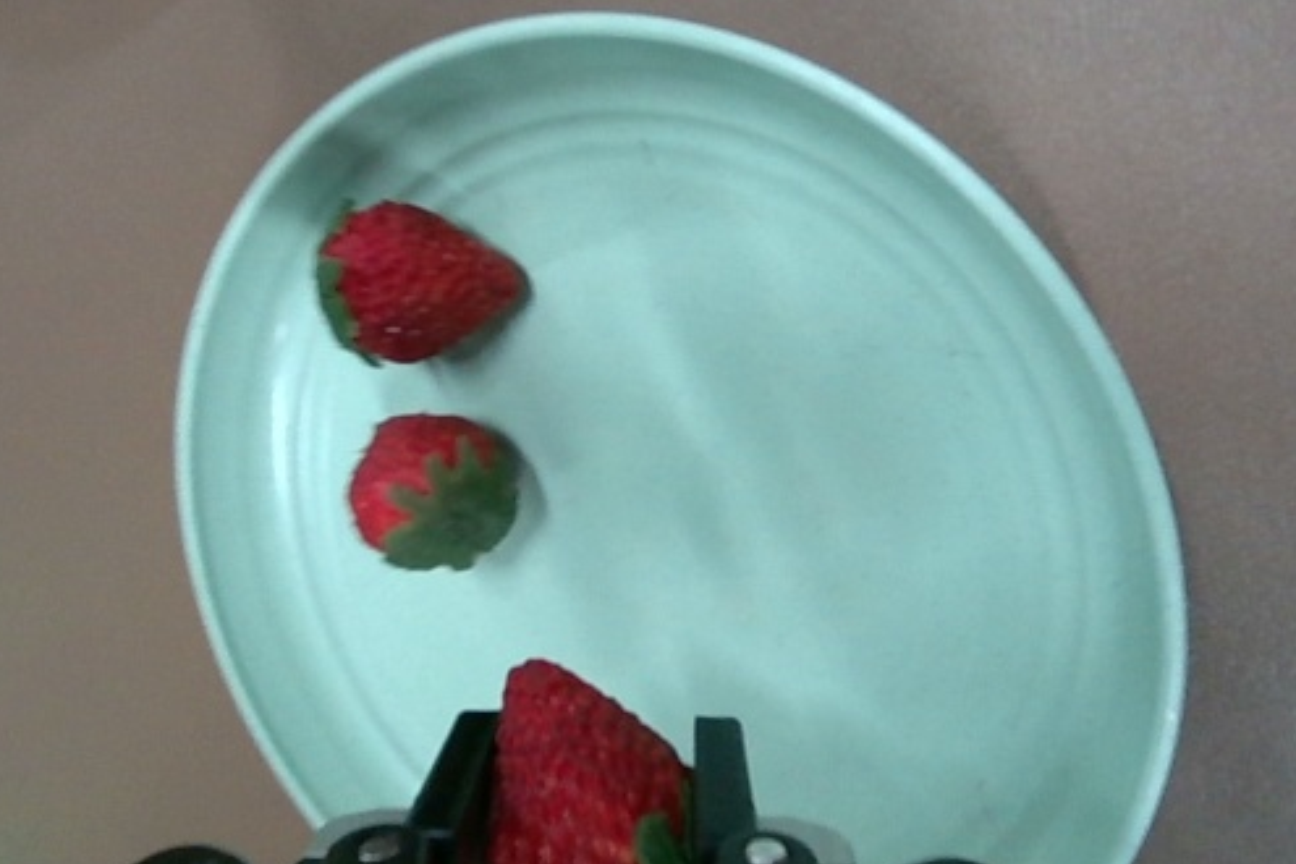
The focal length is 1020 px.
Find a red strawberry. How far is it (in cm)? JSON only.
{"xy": [590, 854], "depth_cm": 12.6}
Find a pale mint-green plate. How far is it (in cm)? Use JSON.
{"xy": [846, 501], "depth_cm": 18.5}
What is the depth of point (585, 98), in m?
0.18
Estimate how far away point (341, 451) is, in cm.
22.4
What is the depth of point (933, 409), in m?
0.17
